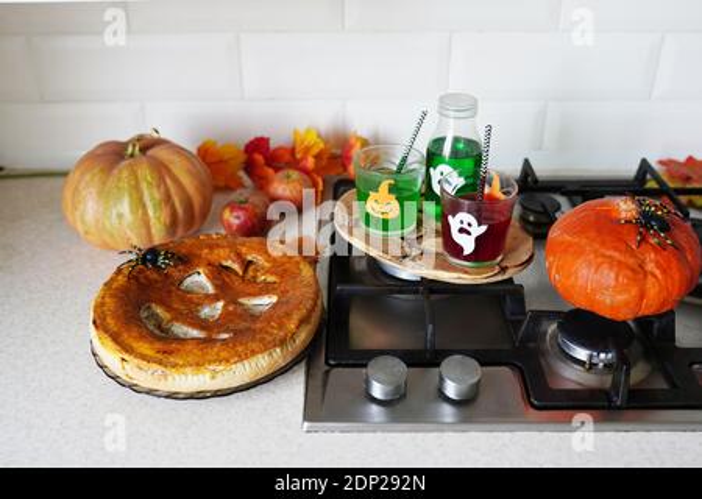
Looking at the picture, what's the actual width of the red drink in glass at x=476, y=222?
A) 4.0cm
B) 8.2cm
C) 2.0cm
B)
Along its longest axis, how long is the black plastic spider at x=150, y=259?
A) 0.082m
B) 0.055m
A)
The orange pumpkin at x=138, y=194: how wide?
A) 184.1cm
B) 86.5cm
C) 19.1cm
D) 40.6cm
C)
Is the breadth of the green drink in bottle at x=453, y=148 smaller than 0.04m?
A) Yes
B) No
B)
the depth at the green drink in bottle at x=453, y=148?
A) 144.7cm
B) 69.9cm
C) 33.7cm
A)
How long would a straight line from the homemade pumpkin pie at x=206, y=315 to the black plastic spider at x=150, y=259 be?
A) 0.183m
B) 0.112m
B)
